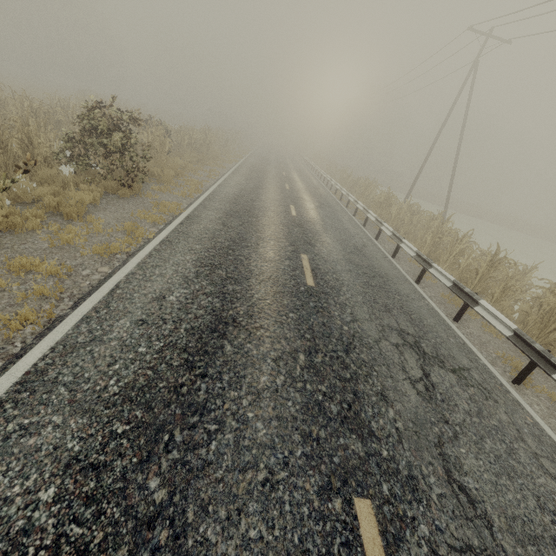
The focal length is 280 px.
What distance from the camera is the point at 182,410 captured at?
9.66 feet

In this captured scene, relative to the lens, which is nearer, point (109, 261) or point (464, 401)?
point (464, 401)

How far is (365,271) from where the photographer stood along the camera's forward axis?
805 cm

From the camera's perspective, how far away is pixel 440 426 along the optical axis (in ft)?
12.1

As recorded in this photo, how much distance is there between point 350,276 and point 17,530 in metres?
6.82

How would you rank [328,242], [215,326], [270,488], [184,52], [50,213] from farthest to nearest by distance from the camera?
[184,52] → [328,242] → [50,213] → [215,326] → [270,488]

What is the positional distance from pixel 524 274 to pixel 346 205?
10.1 meters

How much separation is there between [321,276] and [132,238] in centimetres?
456

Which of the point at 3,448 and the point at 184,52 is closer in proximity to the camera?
the point at 3,448

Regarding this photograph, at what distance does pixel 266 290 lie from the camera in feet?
18.2

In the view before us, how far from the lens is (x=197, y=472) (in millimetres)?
2473

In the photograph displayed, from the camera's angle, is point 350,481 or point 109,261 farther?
point 109,261

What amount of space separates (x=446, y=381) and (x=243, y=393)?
3.45 metres

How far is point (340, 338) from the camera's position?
4781mm

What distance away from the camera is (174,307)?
4.42 meters

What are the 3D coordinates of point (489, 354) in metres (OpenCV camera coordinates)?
(4.75, 1.73, 6.24)

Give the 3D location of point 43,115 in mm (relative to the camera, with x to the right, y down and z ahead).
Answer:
(-9397, -6514, 11117)

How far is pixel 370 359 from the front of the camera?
14.8 ft

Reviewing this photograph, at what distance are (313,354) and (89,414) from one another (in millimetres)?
2832

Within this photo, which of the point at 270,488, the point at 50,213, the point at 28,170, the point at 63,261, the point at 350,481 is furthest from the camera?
the point at 50,213
